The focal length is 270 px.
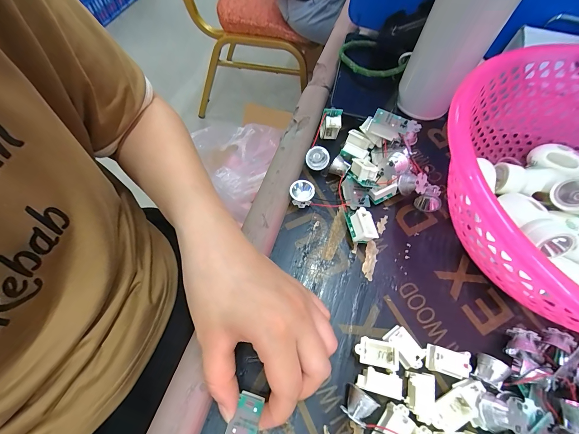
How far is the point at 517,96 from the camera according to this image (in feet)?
0.849

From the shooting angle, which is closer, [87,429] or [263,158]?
[87,429]

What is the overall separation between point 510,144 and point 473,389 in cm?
24.4

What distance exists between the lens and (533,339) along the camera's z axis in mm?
201

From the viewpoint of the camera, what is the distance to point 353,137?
0.285 meters

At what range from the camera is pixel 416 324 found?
22.0 centimetres

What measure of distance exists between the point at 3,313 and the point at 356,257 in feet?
0.840

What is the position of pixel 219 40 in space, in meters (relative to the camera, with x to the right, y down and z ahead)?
(-0.248, -0.620, 0.964)

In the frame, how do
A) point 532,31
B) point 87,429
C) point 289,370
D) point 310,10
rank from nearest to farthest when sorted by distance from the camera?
point 289,370 < point 87,429 < point 532,31 < point 310,10

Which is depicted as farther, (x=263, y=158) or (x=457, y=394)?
(x=263, y=158)

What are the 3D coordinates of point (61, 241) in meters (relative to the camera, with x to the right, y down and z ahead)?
(-0.175, 0.019, 0.210)

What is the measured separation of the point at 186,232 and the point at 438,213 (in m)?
0.227

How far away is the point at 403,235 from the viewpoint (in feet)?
0.840

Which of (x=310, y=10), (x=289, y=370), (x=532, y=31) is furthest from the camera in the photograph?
(x=310, y=10)

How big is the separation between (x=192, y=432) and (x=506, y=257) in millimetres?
232

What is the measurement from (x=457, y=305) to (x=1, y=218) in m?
0.329

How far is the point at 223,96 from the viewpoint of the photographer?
1.351 metres

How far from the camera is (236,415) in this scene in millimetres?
178

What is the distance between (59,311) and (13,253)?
2.86 inches

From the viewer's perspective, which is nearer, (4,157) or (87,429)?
(4,157)

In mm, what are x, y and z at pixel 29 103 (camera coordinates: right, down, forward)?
(-159, -69, 167)

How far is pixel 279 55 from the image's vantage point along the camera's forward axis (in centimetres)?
103.9

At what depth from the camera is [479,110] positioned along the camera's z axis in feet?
0.809
